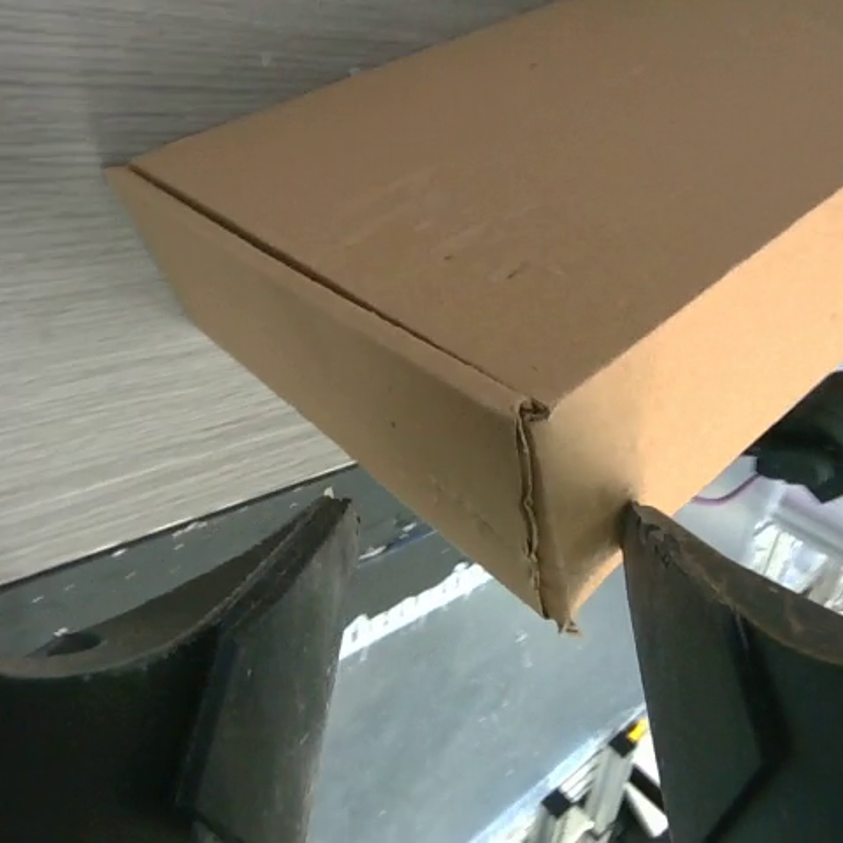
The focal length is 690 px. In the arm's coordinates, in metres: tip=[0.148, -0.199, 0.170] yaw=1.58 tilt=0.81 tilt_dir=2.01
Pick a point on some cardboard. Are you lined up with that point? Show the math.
Cardboard: pixel (541, 259)
Where the gripper would land if lowered straight down: (486, 509)
Error right in the image ≈ 0.018 m
Error up in the image ≈ 0.051 m
Image right, in the arm's axes = (cos(yaw), sin(yaw)) = (cos(1.58), sin(1.58)) = (-0.009, 1.000)
Image up, in the arm's axes = (-sin(yaw), cos(yaw)) = (-1.000, -0.009)
Move = error right × image right + error up × image up = 0.018 × (-0.009, 1.000) + 0.051 × (-1.000, -0.009) = (-0.051, 0.018) m
Goal = tip + move = (0.148, -0.199) + (-0.051, 0.018) = (0.097, -0.181) m
Length of the move = √((-0.051)² + 0.018²) = 0.054 m
Lined up (within 0.02 m)? 0.054 ≥ 0.02, so no
